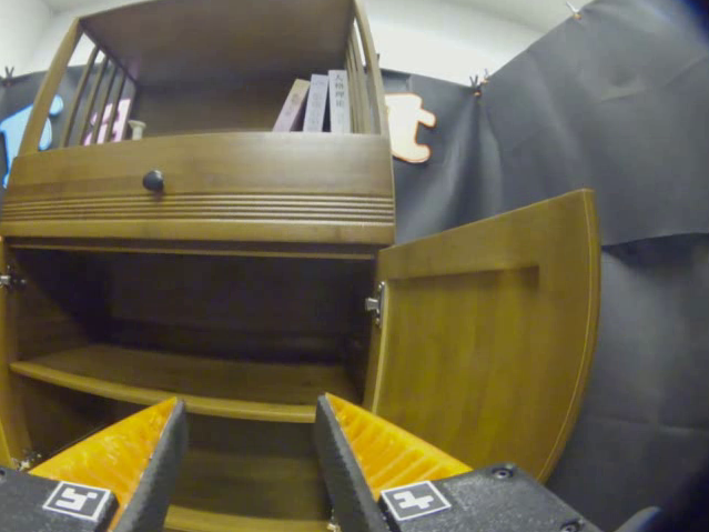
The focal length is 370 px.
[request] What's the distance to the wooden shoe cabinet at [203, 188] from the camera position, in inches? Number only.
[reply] 12.2
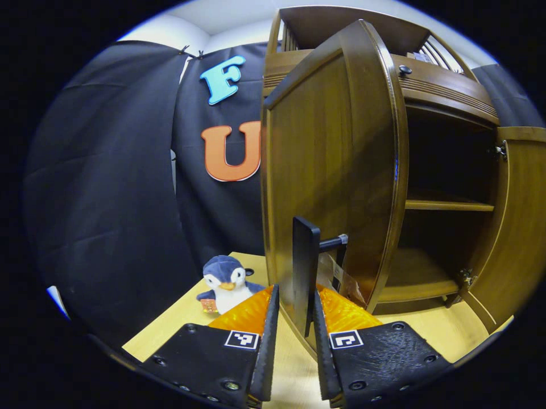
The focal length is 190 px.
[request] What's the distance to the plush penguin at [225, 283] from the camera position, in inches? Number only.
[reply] 13.7
